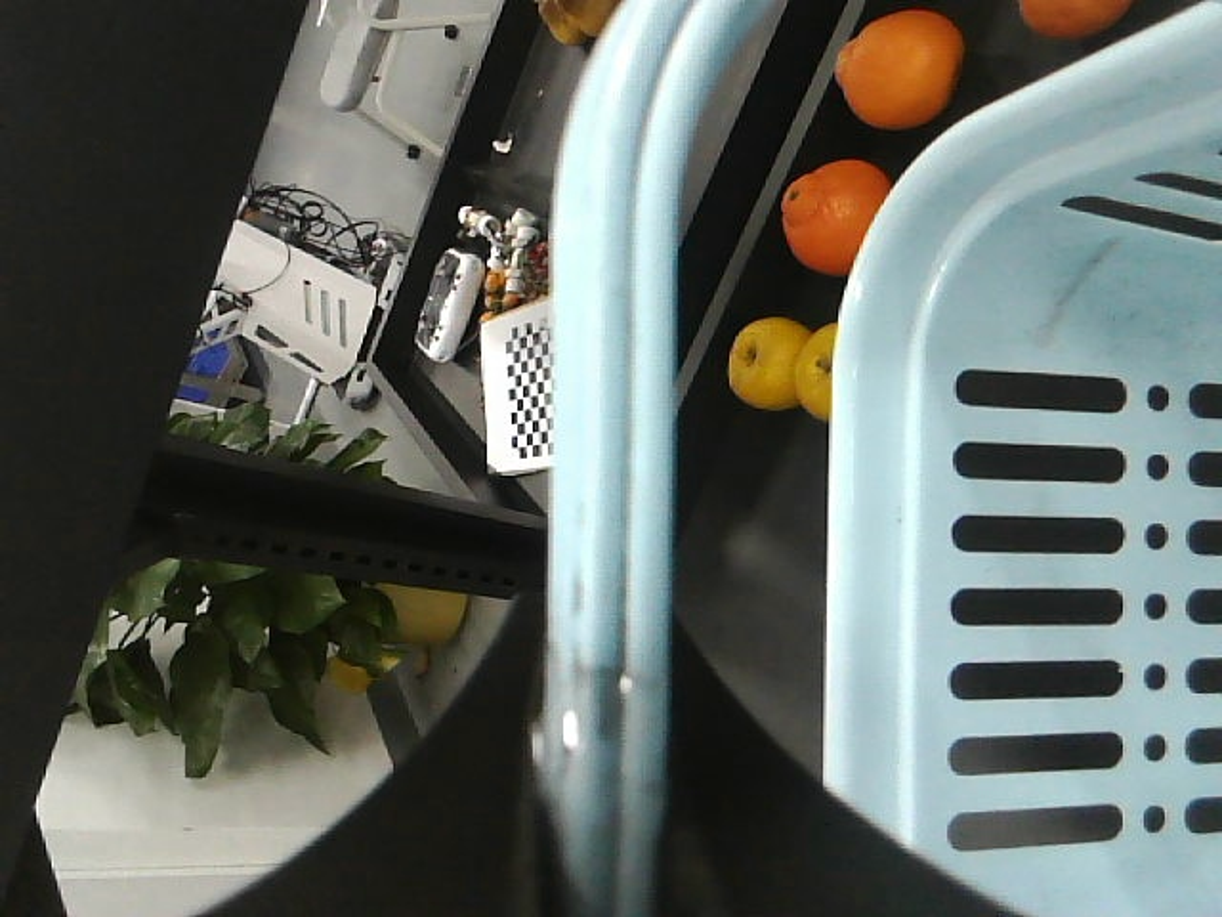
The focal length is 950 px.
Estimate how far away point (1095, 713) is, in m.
0.223
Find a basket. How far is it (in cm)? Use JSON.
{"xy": [1024, 562], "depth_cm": 22.2}
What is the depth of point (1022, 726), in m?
0.218
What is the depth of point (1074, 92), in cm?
15.9
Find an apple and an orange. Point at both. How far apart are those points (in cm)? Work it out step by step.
Apple: at (766, 348), depth ≈ 79.1 cm
Orange: at (898, 71), depth ≈ 73.0 cm
Gap in the image plane ≈ 22.5 cm
Depth gap = 79.1 − 73.0 = 6.1 cm
Straight-line distance = √(gap in the image plane² + depth gap²) = √(22.5² + 6.1²) = 23.3 cm
